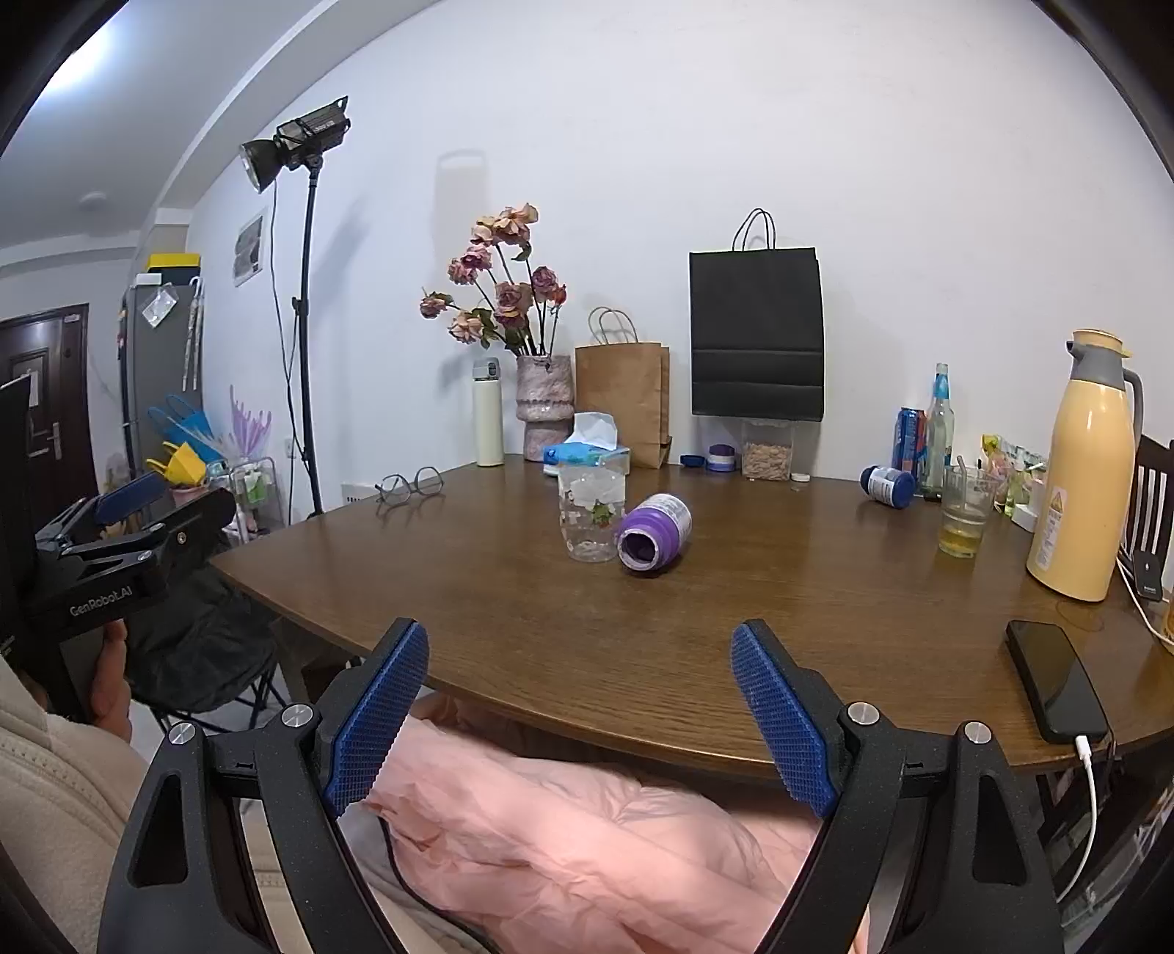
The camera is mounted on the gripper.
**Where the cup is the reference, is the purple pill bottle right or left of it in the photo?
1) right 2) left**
2

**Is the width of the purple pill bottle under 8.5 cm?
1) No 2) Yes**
2

